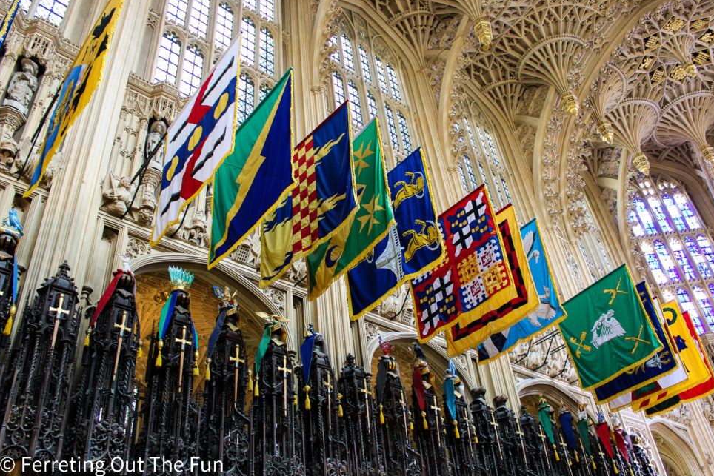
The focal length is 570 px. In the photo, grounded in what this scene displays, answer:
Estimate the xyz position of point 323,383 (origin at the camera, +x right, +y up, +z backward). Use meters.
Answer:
(-0.51, -2.20, -8.63)

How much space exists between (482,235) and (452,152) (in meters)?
9.12

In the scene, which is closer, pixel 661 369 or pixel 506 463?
pixel 506 463

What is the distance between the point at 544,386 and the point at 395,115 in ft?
31.7

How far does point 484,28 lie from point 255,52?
8646 millimetres

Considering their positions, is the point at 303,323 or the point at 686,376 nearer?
the point at 303,323

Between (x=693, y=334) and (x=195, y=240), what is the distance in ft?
49.1

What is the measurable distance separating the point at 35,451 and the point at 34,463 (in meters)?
0.12

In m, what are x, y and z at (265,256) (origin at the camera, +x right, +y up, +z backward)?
(-1.37, -0.28, -8.62)

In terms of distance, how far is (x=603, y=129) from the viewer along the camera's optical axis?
24272 millimetres

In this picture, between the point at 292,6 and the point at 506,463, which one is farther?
the point at 292,6

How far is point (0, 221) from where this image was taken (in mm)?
7815

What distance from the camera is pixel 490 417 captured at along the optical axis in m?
11.1

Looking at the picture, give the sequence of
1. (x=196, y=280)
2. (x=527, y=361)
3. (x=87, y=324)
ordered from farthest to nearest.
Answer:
(x=527, y=361) → (x=196, y=280) → (x=87, y=324)

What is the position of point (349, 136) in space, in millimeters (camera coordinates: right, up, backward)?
(-116, 1517, -8601)

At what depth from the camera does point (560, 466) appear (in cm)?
1198

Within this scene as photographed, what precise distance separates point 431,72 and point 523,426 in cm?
1402

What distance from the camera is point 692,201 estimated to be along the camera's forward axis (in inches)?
1250

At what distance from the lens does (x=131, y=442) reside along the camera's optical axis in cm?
644

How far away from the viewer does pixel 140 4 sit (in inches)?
504

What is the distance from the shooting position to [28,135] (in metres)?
8.98

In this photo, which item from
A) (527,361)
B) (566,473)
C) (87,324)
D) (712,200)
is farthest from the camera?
(712,200)

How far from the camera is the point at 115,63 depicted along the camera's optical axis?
11.0 meters
